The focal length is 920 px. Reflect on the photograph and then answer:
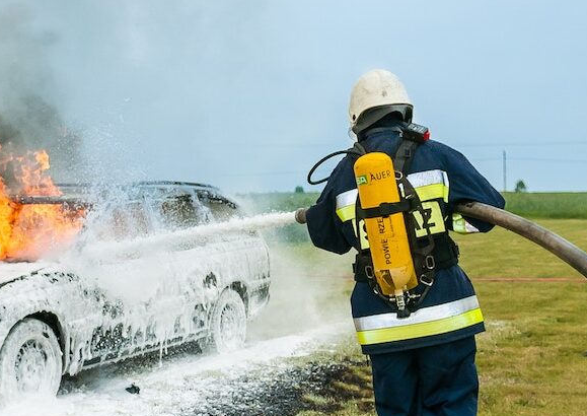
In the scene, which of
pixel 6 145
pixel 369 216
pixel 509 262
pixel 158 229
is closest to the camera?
pixel 369 216

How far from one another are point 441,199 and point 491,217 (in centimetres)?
25

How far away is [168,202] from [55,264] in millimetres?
1571

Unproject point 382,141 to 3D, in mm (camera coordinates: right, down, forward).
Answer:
(438, -323, 4552)

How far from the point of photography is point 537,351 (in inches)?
374

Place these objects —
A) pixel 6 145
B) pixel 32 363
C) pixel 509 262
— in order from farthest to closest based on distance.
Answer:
1. pixel 509 262
2. pixel 6 145
3. pixel 32 363

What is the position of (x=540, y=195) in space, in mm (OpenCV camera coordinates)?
(14138, -701, 52723)

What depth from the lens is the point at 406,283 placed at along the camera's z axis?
13.8ft

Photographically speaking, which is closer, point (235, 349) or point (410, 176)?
point (410, 176)

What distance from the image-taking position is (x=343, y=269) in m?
17.8

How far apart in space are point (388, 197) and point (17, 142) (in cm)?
785

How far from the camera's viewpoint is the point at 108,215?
299 inches

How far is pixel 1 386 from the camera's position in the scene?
6448mm

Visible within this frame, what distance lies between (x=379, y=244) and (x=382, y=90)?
2.93ft

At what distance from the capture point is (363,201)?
4.23 metres

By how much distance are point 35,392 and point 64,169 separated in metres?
3.72

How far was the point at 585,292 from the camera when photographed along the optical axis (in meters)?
14.1

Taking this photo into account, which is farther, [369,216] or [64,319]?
[64,319]

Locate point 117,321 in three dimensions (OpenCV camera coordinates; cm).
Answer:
(-142, 91, 737)

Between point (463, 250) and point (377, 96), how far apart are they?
59.0 feet

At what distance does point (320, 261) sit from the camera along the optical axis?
19.6 m

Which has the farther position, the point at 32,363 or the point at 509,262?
the point at 509,262

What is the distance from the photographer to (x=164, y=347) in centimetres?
794
